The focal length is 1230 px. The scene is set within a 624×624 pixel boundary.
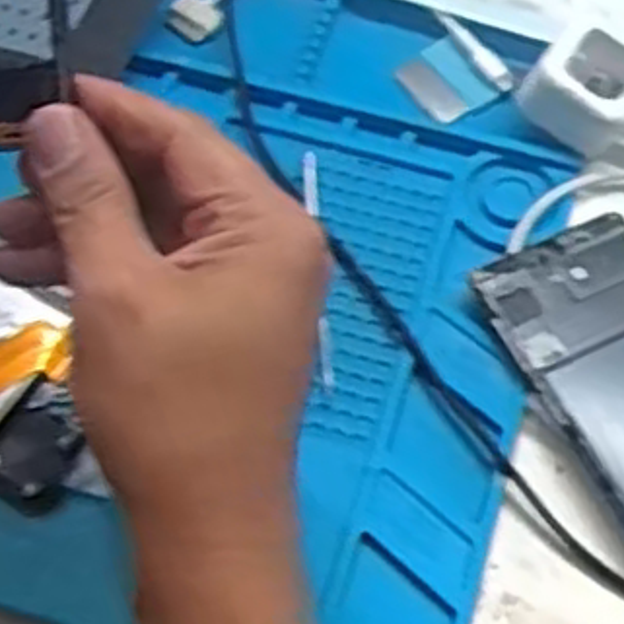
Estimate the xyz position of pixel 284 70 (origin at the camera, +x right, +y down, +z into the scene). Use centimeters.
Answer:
(-1.3, -11.0, 55.7)

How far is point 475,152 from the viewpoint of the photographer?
1.756 ft

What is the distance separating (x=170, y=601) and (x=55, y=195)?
0.404ft

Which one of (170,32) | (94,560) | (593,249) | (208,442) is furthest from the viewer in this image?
(170,32)

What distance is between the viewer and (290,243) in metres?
0.349

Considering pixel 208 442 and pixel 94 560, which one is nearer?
pixel 208 442

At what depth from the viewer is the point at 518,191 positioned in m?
0.527

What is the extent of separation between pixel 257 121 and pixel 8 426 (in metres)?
0.178

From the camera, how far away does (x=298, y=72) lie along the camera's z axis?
556mm

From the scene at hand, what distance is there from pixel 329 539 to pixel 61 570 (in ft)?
0.321

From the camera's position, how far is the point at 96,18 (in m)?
0.569

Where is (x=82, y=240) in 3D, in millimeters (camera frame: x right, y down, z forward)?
(-66, -21, 351)

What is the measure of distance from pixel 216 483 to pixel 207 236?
73 millimetres

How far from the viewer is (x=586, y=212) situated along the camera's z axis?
51.9 cm

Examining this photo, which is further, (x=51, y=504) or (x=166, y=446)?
(x=51, y=504)

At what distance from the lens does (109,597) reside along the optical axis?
1.454ft

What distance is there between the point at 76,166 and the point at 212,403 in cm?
8.8

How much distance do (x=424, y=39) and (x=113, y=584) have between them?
28.2 centimetres

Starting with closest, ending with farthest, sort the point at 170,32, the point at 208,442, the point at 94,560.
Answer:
the point at 208,442 < the point at 94,560 < the point at 170,32

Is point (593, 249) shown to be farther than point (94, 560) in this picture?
Yes

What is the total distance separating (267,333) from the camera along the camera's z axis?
338mm

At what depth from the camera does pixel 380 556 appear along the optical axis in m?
0.448

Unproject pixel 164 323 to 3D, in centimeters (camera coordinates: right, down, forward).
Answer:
(-4.0, 0.3, 33.2)
